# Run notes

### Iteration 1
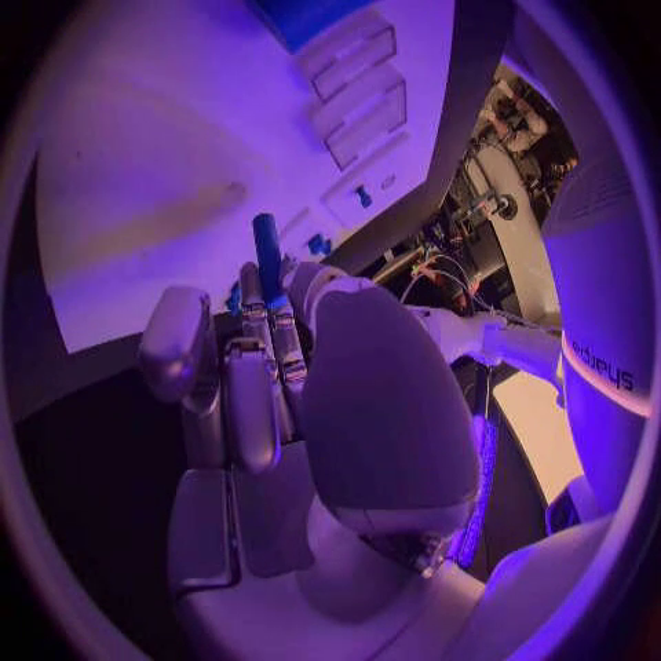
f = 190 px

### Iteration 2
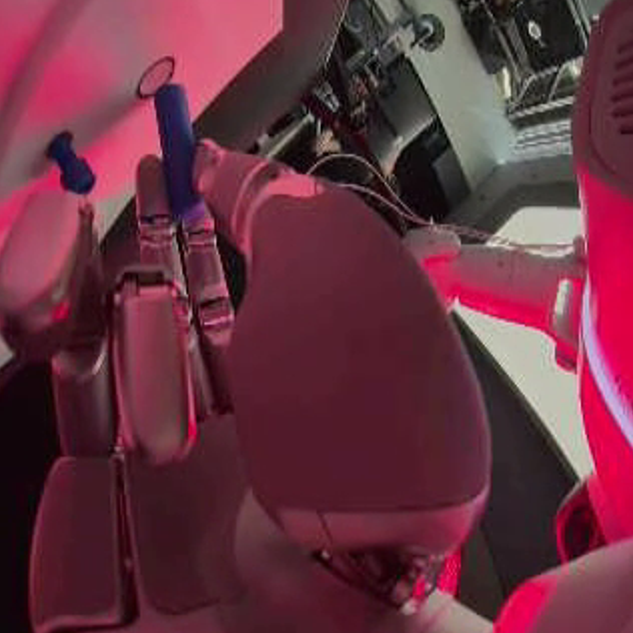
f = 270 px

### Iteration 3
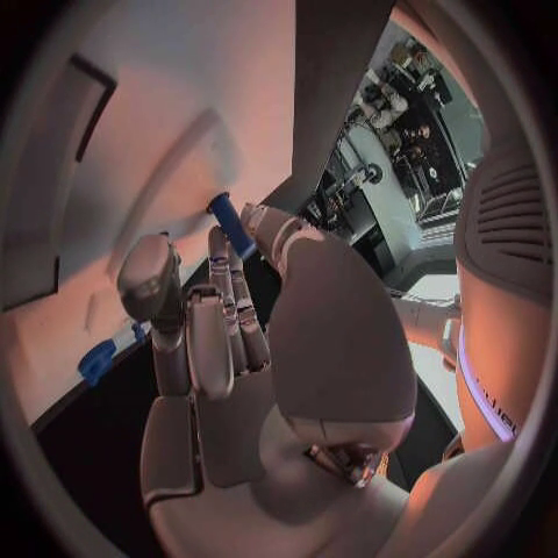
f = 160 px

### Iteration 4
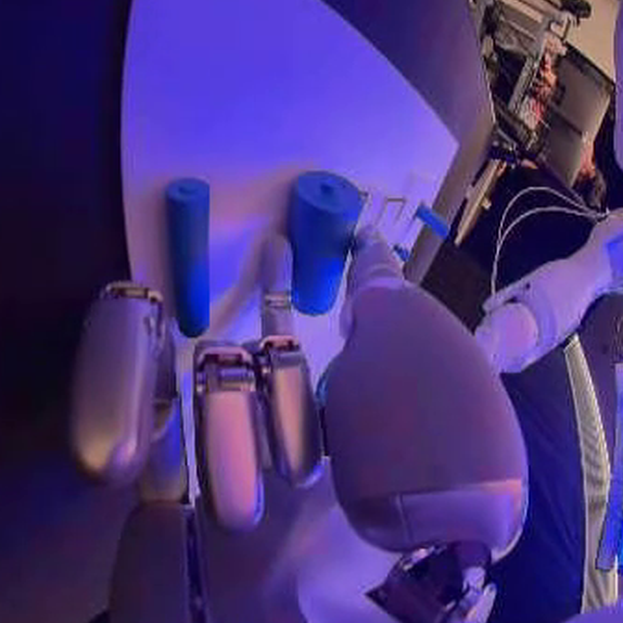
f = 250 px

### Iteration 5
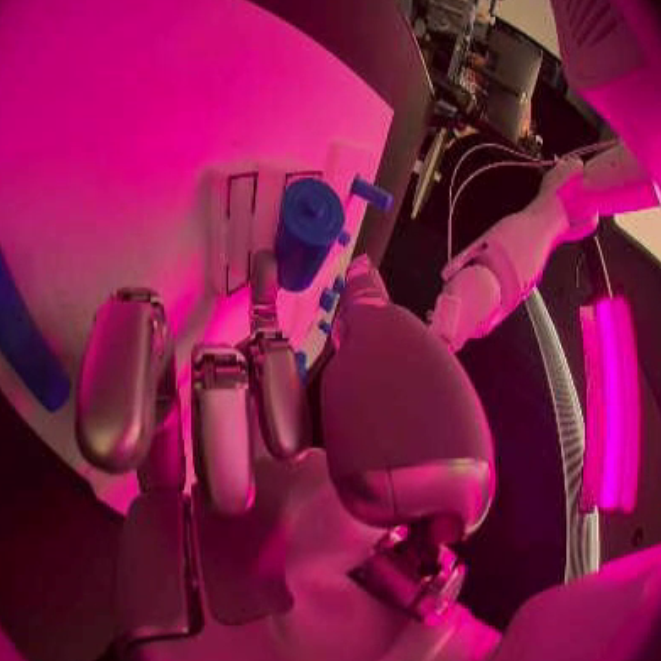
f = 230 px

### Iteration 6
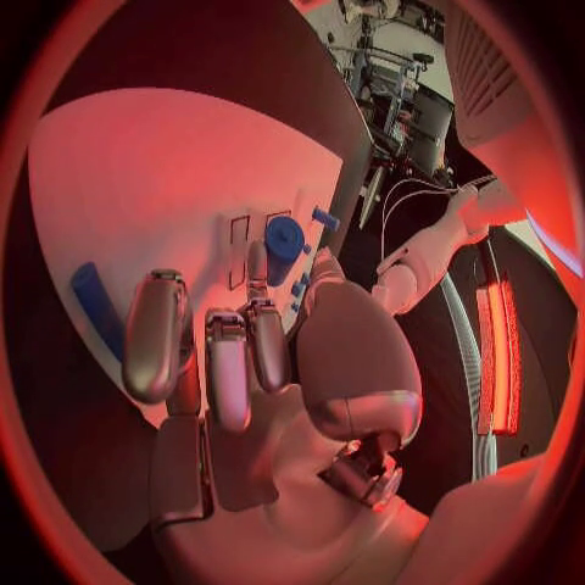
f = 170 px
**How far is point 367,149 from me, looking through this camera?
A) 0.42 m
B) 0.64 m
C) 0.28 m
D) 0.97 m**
A

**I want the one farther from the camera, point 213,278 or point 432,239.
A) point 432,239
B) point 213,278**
A

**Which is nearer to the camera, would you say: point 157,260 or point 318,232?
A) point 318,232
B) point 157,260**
B

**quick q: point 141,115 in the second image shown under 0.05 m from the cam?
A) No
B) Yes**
A

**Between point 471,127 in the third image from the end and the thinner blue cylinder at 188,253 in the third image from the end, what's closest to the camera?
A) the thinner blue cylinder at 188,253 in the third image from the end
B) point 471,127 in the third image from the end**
A

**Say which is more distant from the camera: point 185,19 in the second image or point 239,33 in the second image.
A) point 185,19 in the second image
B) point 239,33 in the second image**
B

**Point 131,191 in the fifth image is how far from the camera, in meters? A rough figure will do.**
0.06 m.

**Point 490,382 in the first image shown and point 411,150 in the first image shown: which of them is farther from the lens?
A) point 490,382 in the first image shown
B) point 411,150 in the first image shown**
A

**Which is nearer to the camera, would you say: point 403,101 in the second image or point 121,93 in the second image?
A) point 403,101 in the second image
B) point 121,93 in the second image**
B

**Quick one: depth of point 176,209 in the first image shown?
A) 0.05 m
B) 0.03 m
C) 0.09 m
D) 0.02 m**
C

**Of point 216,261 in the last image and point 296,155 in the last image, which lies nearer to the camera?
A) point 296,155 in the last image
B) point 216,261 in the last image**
B

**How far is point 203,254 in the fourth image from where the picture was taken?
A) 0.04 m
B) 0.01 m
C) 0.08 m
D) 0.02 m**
C

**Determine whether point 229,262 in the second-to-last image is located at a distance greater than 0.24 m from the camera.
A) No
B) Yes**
A

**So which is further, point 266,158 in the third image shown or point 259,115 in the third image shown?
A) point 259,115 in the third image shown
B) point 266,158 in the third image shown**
B

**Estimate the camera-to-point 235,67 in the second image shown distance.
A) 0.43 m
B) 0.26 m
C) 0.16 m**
C

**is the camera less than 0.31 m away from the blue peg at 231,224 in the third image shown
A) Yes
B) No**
A

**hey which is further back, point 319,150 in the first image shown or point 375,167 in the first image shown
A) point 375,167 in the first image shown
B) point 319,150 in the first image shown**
A

